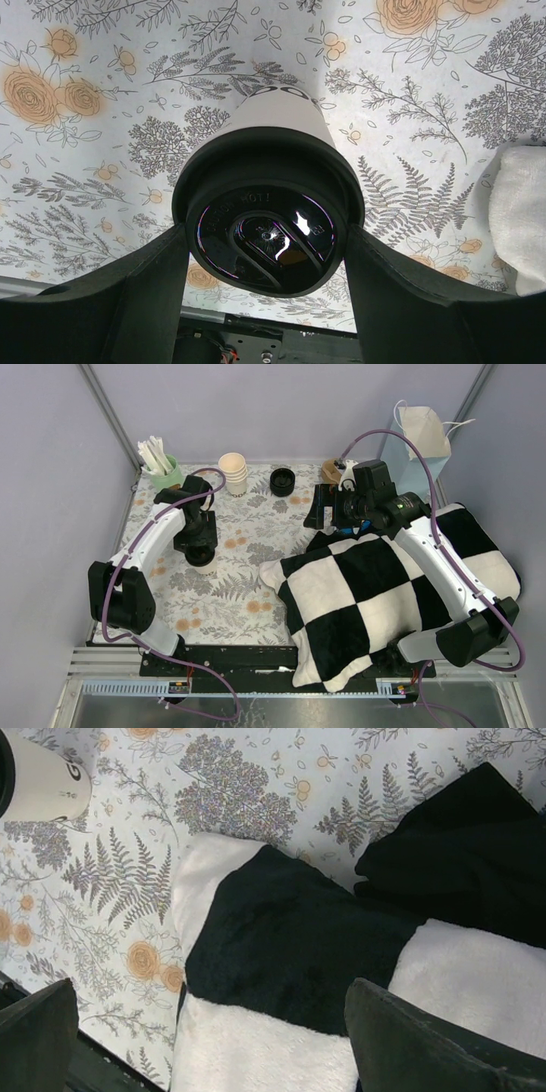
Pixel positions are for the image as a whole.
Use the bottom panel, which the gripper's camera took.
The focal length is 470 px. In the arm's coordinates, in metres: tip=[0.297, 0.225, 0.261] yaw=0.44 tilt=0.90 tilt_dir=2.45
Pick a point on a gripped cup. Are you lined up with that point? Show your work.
Gripped cup: at (42, 780)
Where the gripper would land if lowered straight down: (324, 942)
Gap right in the picture ≈ -0.271 m
Gap up in the picture ≈ 0.131 m
Picture right, in the arm's axes = (cos(yaw), sin(yaw)) = (cos(0.44), sin(0.44)) = (0.905, 0.426)
Picture up, in the arm's axes = (-sin(yaw), cos(yaw)) = (-0.426, 0.905)
Move = gap right × picture right + gap up × picture up = -0.271 × (0.905, 0.426) + 0.131 × (-0.426, 0.905) = (-0.301, 0.003) m
Target = tip + move = (0.297, 0.225) + (-0.301, 0.003) = (-0.004, 0.228) m
Distance to move = √((-0.301)² + 0.003²) = 0.301 m
Lined up (within 0.02 m)? 0.301 ≥ 0.02, so no
